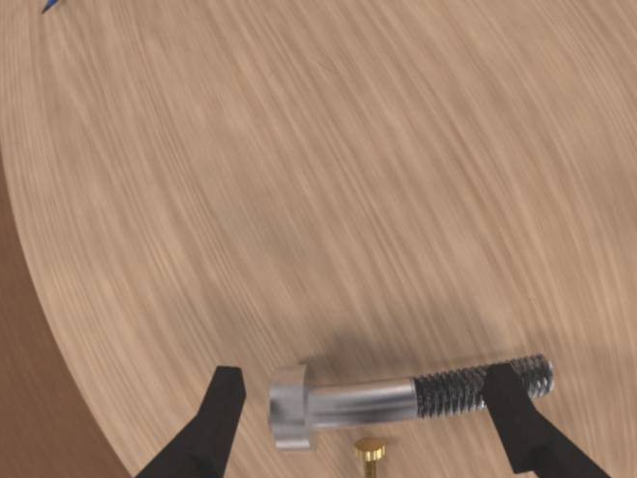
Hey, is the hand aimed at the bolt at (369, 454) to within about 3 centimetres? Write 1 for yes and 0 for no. 0
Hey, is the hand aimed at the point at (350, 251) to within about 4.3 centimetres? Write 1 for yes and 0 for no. 1
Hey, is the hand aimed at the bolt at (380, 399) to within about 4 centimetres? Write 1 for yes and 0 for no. 1
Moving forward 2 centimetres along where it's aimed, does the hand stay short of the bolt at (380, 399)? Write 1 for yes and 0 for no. 0
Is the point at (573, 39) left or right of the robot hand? Looks like right.
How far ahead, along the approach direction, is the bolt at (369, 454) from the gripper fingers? I'd say 0.009 metres.
